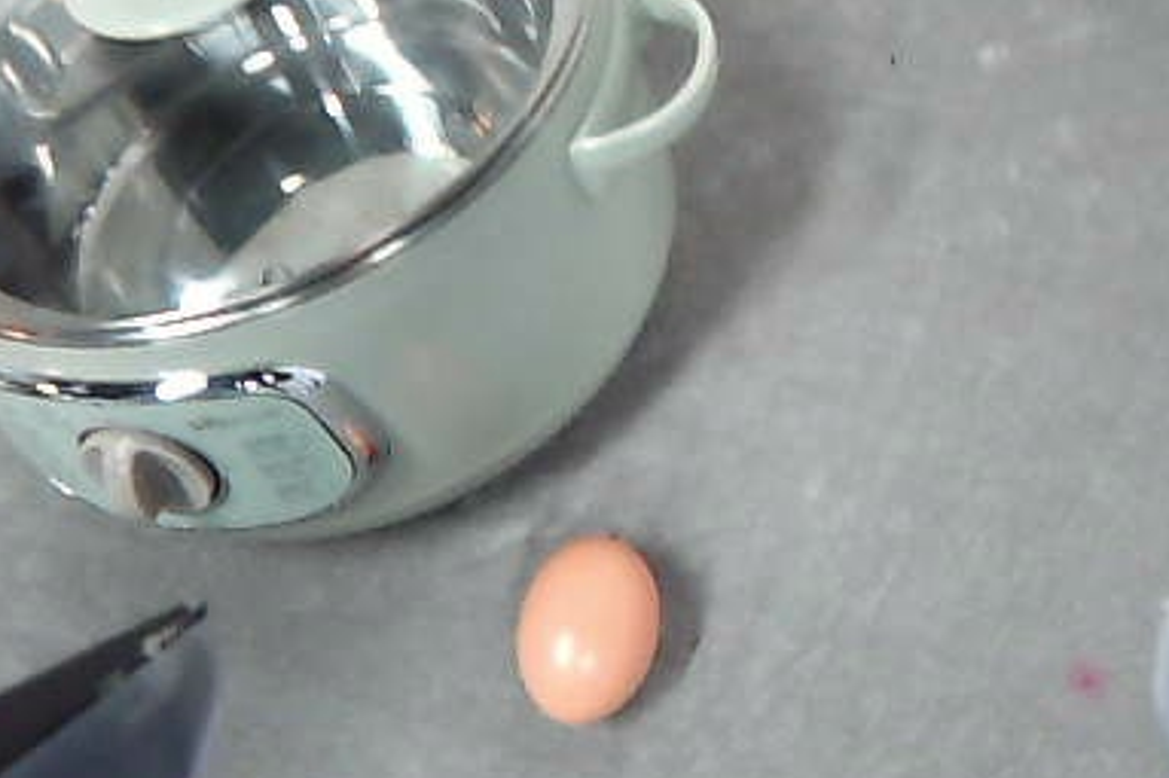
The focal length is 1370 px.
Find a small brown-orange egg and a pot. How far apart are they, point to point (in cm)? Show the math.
Small brown-orange egg: pixel (590, 611), depth ≈ 40.7 cm
Pot: pixel (257, 151), depth ≈ 52.2 cm
Gap in the image plane ≈ 20.7 cm
Depth gap = 52.2 − 40.7 = 11.5 cm
Distance = √(gap in the image plane² + depth gap²) = √(20.7² + 11.5²) = 23.7 cm
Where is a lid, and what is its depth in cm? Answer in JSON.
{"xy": [245, 44], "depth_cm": 49.4}
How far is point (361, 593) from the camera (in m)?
0.464
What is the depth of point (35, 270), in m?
0.451
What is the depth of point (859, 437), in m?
0.465
